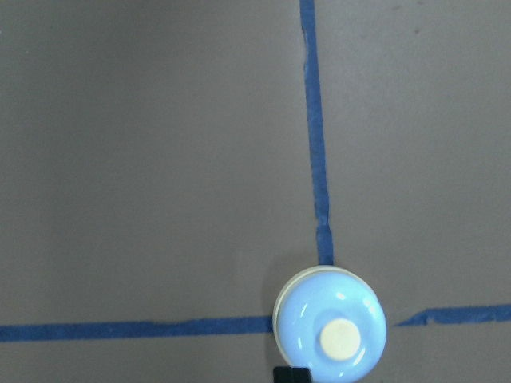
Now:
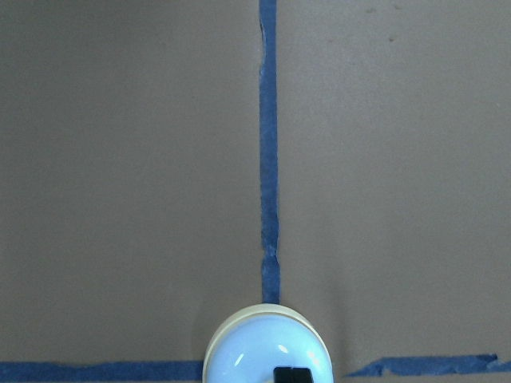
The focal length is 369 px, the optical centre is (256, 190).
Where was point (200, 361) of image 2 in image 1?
[269, 315]
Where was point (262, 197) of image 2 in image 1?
[313, 175]
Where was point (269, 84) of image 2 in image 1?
[312, 78]
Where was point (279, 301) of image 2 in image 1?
[333, 262]
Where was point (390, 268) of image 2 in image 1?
[428, 231]
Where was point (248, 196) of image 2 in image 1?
[301, 175]
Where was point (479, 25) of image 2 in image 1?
[496, 12]
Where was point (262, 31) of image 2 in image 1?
[303, 33]
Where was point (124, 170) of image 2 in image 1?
[195, 159]
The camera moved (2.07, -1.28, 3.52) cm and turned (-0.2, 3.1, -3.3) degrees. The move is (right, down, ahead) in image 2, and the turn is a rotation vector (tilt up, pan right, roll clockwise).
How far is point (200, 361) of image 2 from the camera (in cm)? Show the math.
Match in image 1: (269, 315)
Lens distortion: small
Without the rotation = (269, 315) rotated by (0.2, -3.1, 3.3) degrees = (242, 314)
Parallax in y = 314 - 361 = -47 px
Pixels from centre = 314 - 190 = 124 px
Depth = (focal length * move down - pixels from centre * move ahead) / parallax = (369 * (-1.28) - 124 * 3.52) / (-47) = (-472.32 - 436.48) / (-47) = -908.8 / (-47) = 19.3 cm
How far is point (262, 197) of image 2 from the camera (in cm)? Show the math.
Match in image 1: (313, 175)
Lens distortion: small
Without the rotation = (313, 175) rotated by (0.2, -3.1, 3.3) degrees = (294, 177)
Parallax in x = 294 - 262 = 32 px
Pixels from centre = 294 - 256 = 38 px
Depth = (focal length * move right - pixels from centre * move ahead) / parallax = (369 * 2.07 - 38 * 3.52) / 32 = (763.83 - 133.76) / 32 = 630.07 / 32 = 19.7 cm
